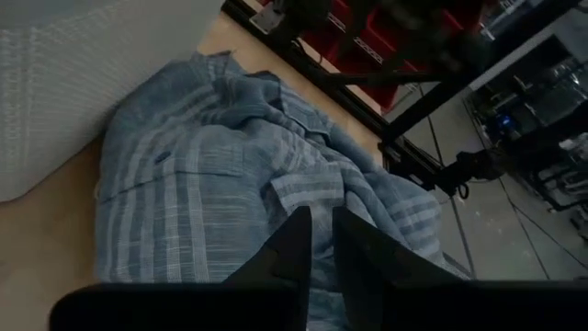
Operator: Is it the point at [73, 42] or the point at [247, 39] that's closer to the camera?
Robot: the point at [73, 42]
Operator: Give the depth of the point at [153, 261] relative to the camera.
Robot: 18.4 cm
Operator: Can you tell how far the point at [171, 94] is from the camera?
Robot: 35.5 cm
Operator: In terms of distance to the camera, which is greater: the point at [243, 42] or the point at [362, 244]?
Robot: the point at [243, 42]
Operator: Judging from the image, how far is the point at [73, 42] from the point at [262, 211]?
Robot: 15.3 cm
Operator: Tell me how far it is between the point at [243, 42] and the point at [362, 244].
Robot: 63.9 cm
